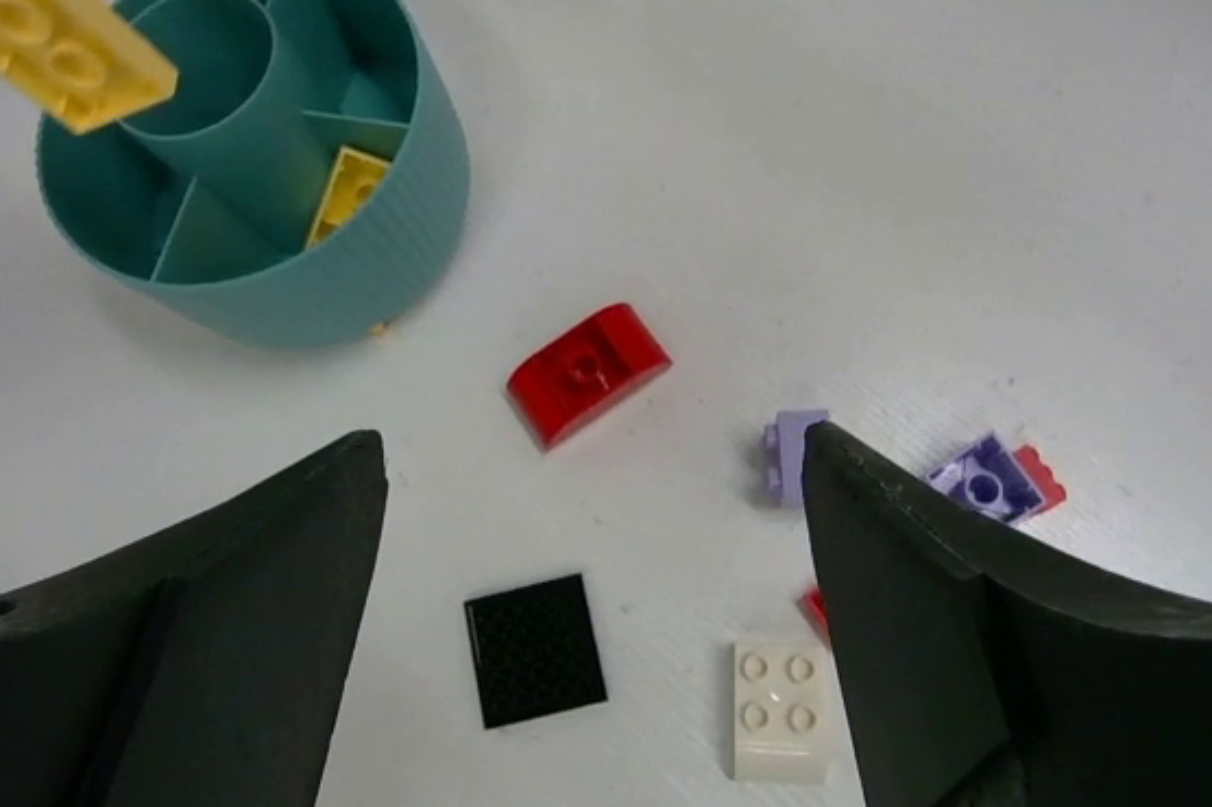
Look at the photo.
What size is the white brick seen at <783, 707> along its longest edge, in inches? 1.9 inches.
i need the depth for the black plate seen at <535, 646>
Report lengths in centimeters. 32.7 centimeters.
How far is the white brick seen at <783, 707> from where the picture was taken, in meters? 0.296 meters.
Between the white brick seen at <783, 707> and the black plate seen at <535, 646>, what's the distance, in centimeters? 9.5 centimeters.
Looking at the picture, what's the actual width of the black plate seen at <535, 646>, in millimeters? 47 millimeters.
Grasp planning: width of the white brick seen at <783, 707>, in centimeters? 3.4 centimeters.
